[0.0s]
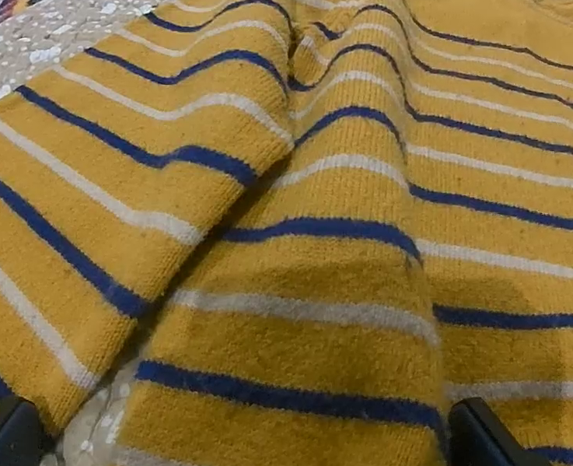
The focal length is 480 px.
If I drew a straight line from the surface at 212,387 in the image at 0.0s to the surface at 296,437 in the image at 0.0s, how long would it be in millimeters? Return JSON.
{"estimate_mm": 22}
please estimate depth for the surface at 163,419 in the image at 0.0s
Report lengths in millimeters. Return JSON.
{"estimate_mm": 97}
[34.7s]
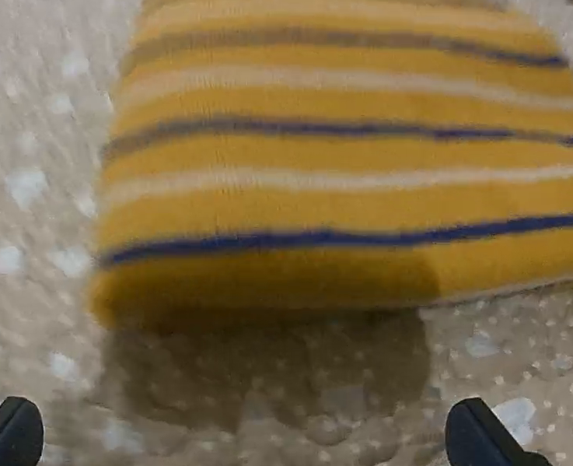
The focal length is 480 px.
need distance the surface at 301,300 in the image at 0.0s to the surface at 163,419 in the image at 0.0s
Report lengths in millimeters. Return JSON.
{"estimate_mm": 41}
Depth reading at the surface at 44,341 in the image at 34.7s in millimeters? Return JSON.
{"estimate_mm": 136}
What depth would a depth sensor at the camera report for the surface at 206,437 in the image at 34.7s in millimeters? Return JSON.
{"estimate_mm": 123}
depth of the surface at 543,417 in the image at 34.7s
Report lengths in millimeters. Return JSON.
{"estimate_mm": 137}
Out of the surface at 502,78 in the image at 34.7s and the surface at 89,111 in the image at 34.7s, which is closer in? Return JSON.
{"estimate": "surface at 502,78 in the image at 34.7s"}
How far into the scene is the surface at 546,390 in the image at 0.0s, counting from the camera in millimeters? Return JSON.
{"estimate_mm": 111}
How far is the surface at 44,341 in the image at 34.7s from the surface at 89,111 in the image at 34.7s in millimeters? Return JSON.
{"estimate_mm": 123}
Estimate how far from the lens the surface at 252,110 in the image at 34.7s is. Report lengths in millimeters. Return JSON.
{"estimate_mm": 142}
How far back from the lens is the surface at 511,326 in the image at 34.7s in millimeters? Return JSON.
{"estimate_mm": 160}
